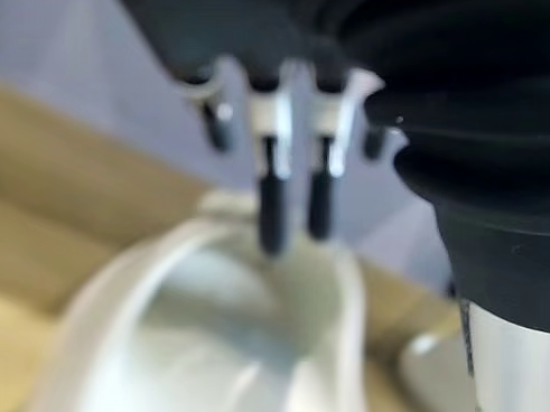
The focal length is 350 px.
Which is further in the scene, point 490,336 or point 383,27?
point 490,336

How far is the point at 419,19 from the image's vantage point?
0.058 metres

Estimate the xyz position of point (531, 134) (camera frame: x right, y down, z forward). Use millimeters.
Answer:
(41, -11, 53)

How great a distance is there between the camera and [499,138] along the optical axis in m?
0.057

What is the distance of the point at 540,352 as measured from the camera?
0.275 feet

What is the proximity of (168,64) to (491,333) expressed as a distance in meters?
0.120

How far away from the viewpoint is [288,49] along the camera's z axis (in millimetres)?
93

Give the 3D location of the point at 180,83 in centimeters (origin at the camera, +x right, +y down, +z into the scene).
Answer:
(-3.1, -4.1, 12.4)

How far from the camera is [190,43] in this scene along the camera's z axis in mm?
97

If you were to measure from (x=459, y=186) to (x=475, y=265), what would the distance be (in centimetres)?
2.8

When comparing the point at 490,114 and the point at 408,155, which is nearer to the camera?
the point at 490,114

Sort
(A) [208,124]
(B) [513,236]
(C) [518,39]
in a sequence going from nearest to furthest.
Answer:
1. (C) [518,39]
2. (B) [513,236]
3. (A) [208,124]

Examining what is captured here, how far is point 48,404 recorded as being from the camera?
0.609 ft

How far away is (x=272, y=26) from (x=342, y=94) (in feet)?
0.203

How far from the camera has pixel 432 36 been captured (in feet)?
0.193

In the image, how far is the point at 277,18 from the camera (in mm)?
81

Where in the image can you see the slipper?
(203, 358)

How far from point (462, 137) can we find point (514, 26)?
0.019 m
